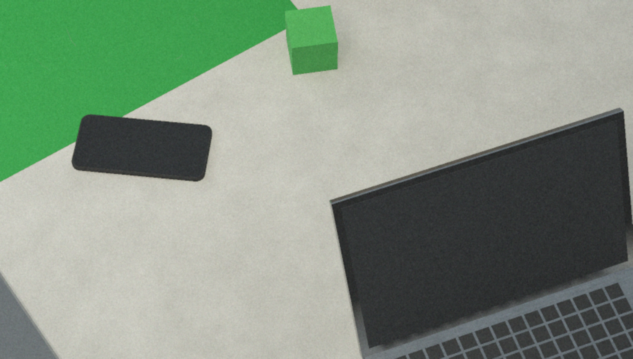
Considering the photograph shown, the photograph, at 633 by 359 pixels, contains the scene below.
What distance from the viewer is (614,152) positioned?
1.53m

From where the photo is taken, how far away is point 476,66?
1.77m

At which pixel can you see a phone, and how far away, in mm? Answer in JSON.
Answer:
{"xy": [142, 147], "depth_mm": 1701}

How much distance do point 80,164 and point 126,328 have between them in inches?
8.36

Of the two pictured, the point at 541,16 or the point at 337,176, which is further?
the point at 541,16

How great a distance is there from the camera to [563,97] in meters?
1.74

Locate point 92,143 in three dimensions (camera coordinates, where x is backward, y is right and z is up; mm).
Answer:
(-1705, -258, 42)

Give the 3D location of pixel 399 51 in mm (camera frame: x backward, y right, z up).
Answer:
(-1779, 100, 154)

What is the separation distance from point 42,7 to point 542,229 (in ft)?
2.25

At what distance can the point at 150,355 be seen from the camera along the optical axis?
157.6cm

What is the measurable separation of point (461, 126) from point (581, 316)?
27.6 centimetres

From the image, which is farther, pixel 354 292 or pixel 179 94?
pixel 179 94

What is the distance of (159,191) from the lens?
168.1 centimetres

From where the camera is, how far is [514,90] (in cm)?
174.8

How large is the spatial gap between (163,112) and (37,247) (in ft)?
0.73

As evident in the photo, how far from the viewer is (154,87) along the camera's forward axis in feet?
5.76

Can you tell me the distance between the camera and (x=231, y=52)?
178.0 centimetres

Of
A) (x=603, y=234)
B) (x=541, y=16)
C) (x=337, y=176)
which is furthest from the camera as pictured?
(x=541, y=16)
